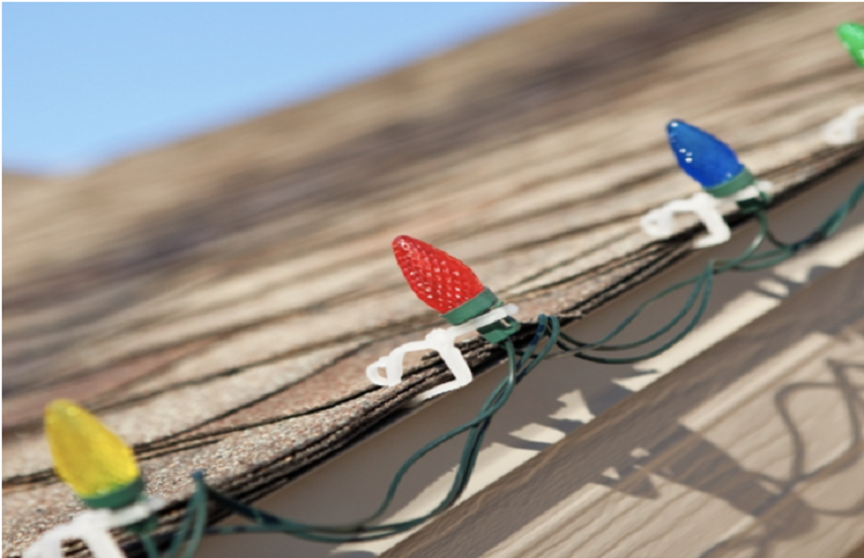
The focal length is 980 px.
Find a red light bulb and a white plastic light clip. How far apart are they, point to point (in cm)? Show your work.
Red light bulb: at (435, 275), depth: about 47.5 cm
White plastic light clip: at (441, 348), depth: about 48.2 cm
Difference across the image: about 3.6 cm
Depth difference = 48.2 - 47.5 = 0.7 cm
Total distance = sqrt(difference across the image^2 + depth difference^2) = sqrt(3.6^2 + 0.7^2) = 3.7 cm
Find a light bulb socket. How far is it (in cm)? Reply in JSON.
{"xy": [481, 309], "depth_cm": 47.8}
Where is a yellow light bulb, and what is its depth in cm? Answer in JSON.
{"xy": [91, 456], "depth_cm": 39.0}
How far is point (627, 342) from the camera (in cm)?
57.1
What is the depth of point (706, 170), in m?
0.570
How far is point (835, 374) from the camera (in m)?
0.617
